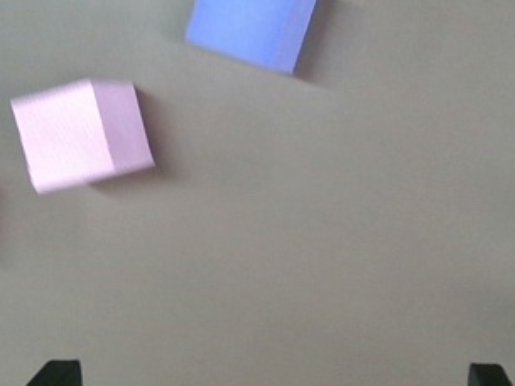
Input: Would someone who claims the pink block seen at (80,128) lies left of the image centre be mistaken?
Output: No.
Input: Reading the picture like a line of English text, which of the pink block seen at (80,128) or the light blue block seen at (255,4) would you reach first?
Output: The pink block.
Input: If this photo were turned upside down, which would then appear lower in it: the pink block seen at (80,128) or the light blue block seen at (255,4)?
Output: The light blue block.
